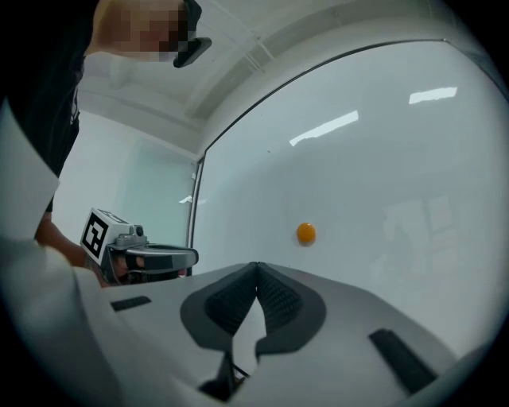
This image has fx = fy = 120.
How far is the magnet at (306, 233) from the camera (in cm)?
19.3
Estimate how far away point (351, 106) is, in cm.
16.0
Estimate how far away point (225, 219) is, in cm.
34.6
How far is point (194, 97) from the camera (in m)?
1.483
